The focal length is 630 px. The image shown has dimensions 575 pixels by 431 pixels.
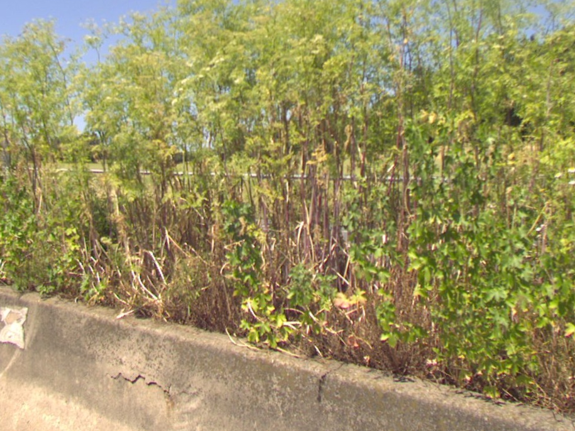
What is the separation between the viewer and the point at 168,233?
4627 millimetres

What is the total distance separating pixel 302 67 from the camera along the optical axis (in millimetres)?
2924

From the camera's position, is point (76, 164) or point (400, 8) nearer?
point (400, 8)

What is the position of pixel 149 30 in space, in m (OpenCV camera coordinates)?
(-0.84, -1.10, 3.71)

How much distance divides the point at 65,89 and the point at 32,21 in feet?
3.00

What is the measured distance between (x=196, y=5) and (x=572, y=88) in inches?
92.9

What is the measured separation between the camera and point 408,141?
3195 mm

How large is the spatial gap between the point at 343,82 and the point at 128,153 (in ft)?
3.71

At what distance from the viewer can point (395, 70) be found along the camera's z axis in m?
3.37

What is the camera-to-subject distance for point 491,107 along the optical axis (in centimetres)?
282

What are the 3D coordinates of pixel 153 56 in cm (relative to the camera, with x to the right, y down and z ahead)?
(-70, -80, 316)

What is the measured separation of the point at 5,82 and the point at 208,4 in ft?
6.08

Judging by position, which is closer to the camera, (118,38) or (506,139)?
(506,139)

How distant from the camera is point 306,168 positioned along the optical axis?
3108 millimetres

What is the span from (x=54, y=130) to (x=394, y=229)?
2.20 m

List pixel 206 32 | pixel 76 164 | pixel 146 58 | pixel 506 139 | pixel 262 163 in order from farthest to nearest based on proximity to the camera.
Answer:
pixel 76 164, pixel 206 32, pixel 146 58, pixel 262 163, pixel 506 139

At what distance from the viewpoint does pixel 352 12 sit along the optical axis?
287 cm

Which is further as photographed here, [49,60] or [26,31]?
[26,31]

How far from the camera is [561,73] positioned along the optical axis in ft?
7.78

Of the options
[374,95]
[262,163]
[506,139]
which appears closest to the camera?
[506,139]

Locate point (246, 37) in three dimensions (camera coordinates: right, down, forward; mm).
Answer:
(-227, -945, 3352)

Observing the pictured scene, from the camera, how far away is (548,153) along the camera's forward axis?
7.70ft

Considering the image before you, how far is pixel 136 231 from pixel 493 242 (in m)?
2.40
